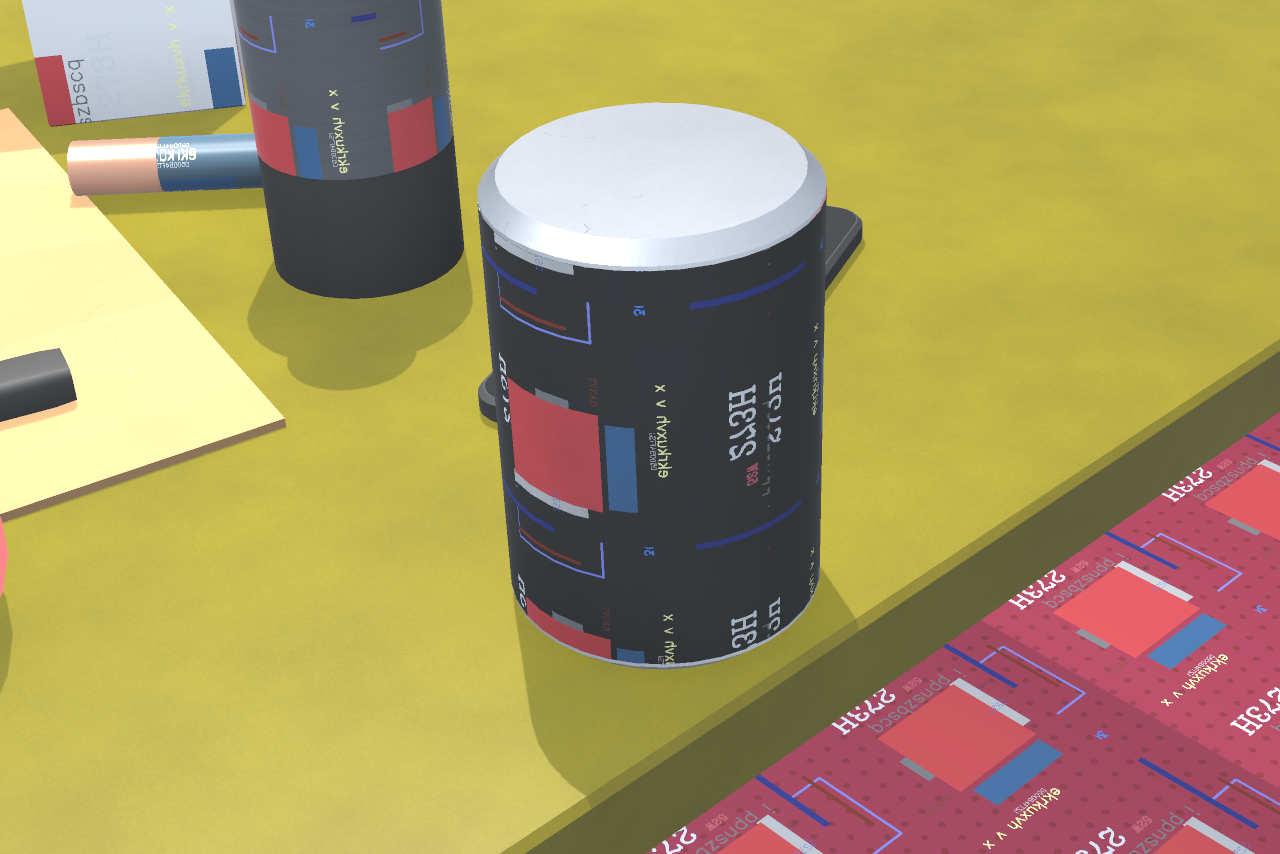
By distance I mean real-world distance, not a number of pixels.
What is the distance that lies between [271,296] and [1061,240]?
0.807ft

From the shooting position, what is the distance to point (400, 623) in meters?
0.46

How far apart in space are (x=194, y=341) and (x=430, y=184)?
0.276 ft

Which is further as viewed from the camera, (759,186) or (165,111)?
(165,111)

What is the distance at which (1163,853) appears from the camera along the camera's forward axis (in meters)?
1.28

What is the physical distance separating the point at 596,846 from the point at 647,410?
3.73 inches

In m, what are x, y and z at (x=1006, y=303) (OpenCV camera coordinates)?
(0.109, -0.037, 0.577)

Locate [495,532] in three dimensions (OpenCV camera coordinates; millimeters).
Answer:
(-36, 27, 489)

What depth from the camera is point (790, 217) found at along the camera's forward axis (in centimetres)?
39.3

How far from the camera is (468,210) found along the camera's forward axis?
0.64m

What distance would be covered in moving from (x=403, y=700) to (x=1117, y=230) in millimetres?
296

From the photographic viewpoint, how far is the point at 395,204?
580 millimetres

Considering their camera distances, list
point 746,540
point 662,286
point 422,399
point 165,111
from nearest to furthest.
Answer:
point 662,286 < point 746,540 < point 422,399 < point 165,111

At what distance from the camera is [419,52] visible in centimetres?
56.3

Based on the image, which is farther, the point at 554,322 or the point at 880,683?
the point at 880,683

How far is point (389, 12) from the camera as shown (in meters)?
0.55

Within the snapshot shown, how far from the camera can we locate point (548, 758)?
16.51 inches
